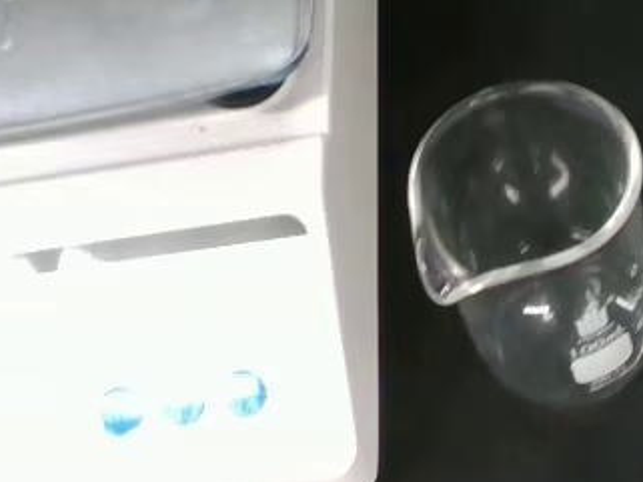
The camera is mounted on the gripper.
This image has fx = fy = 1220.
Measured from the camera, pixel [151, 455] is 31 centimeters away.
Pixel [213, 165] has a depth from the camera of 32 centimeters.
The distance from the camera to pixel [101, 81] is 33 centimeters.
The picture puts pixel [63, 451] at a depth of 32 centimeters.
